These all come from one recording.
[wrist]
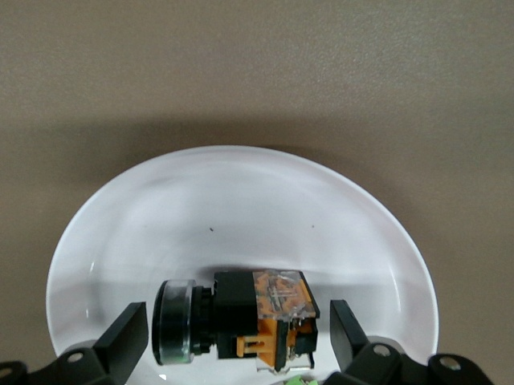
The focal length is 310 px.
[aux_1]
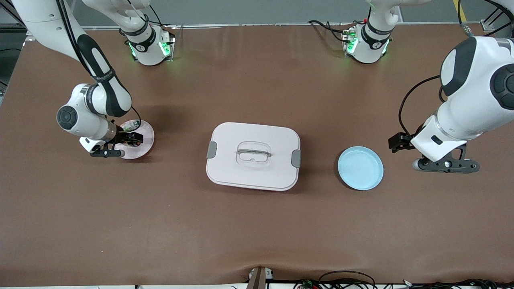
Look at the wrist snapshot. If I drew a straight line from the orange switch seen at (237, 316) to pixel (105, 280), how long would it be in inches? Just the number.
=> 3.1
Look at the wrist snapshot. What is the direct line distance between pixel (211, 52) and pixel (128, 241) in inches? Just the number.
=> 3.9
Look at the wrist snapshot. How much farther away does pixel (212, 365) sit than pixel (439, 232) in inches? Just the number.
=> 1.1
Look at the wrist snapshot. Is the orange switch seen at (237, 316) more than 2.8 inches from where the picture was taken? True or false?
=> True
